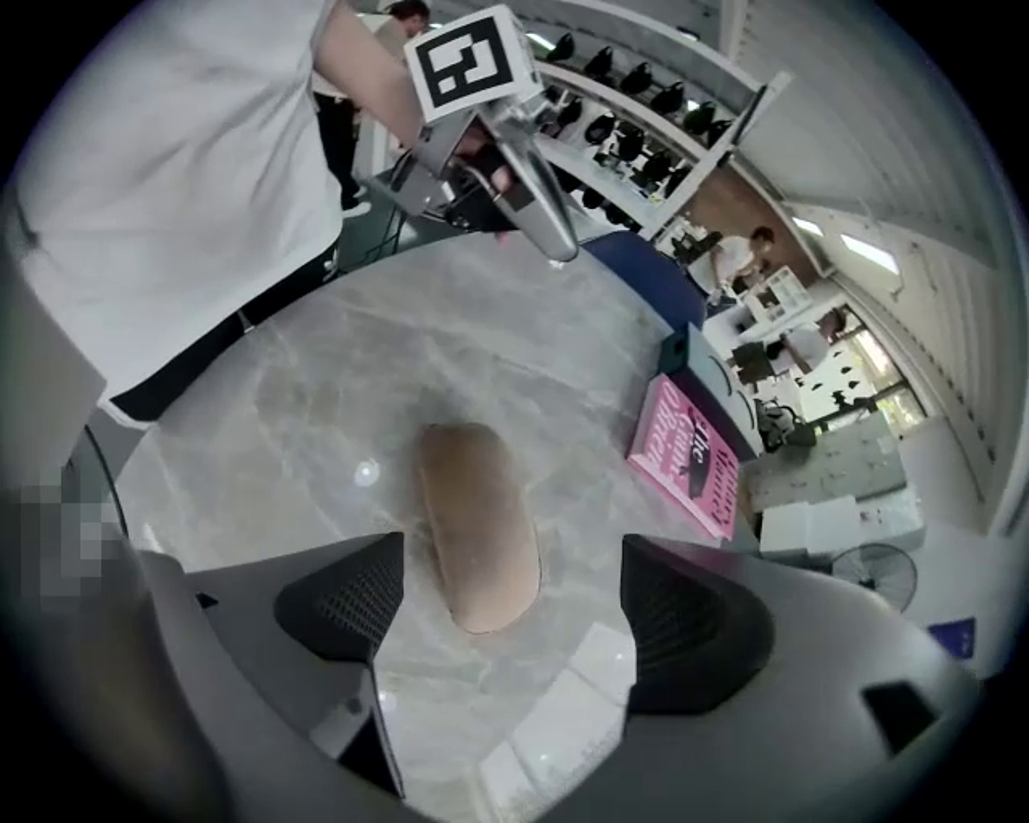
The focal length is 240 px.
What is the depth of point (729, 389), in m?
0.35
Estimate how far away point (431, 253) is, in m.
0.31
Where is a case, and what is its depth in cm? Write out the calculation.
Position in the image: (471, 523)
Edge pixels: (431, 535), (530, 513)
Apparent size = √((530 − 431)² + (535 − 513)²) = 101 px
True size ≈ 7.6 cm
Distance from the camera = focal length × true size / apparent size = 240 × 7.6 / 101 = 18.1 cm
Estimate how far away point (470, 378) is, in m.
0.26
